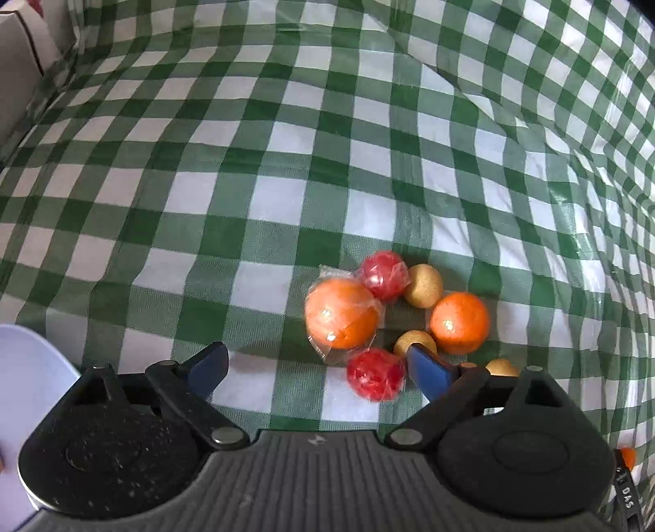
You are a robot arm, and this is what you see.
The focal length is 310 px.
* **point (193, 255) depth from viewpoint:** 0.173 metres
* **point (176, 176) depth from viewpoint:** 0.188 metres
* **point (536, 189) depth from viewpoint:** 0.240 metres
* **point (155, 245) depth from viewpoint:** 0.170 metres
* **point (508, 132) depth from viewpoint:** 0.245 metres
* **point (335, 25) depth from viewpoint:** 0.223 metres
